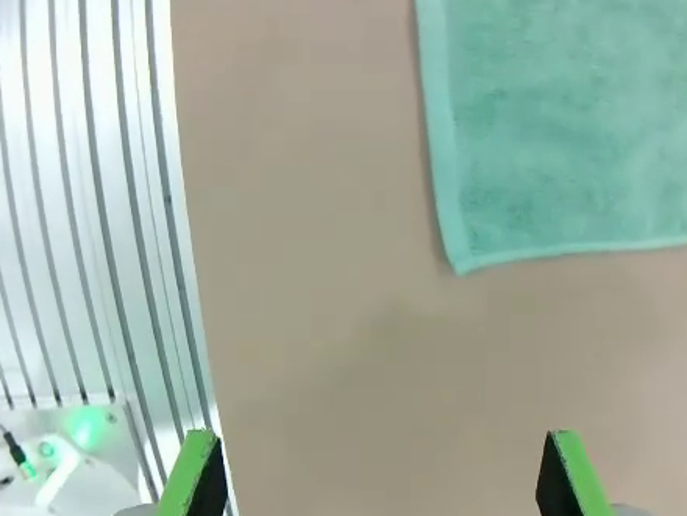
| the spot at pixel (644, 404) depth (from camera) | 39 centimetres |
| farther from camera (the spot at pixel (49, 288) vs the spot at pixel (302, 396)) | the spot at pixel (49, 288) |
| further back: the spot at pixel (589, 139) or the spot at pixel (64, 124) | the spot at pixel (64, 124) |
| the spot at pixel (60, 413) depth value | 49 centimetres |
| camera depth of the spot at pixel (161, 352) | 50 centimetres |
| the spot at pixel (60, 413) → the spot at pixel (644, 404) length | 53 centimetres |
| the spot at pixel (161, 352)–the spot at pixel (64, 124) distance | 22 centimetres |
